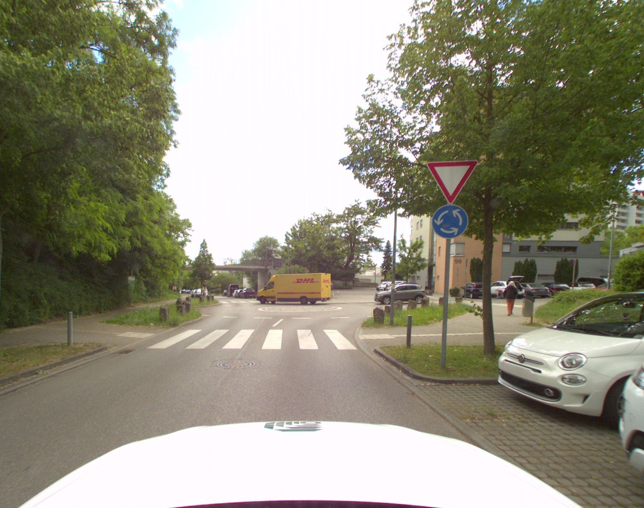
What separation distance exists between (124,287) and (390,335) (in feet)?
57.4

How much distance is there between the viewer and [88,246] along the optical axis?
8.26m

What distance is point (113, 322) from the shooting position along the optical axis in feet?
40.6

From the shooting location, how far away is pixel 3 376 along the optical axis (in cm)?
485

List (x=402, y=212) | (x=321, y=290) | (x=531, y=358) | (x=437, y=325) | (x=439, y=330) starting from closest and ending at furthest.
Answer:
1. (x=531, y=358)
2. (x=402, y=212)
3. (x=439, y=330)
4. (x=437, y=325)
5. (x=321, y=290)

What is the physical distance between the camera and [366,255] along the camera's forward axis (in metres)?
63.1

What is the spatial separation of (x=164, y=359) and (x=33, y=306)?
7.16 m

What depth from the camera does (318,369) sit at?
21.1 ft

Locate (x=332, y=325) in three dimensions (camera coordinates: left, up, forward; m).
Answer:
(-0.40, -2.88, 13.92)

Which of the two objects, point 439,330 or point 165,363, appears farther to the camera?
point 439,330

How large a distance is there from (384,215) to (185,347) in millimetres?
6087

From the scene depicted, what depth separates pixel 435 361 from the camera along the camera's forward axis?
21.7 feet

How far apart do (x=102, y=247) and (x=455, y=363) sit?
27.5 ft

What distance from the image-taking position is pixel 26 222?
28.0ft

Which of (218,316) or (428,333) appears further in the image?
(218,316)

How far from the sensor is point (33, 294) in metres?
10.6

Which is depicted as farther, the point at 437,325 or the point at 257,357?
the point at 437,325

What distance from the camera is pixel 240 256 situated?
6871 cm

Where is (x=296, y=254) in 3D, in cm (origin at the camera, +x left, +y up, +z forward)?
(313, -11, 4135)

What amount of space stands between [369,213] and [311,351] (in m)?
3.76

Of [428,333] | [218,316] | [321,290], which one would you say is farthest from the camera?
[321,290]

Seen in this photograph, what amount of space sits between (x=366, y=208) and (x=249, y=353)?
4.74 metres

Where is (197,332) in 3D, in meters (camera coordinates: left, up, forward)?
(4.32, -2.68, 11.50)
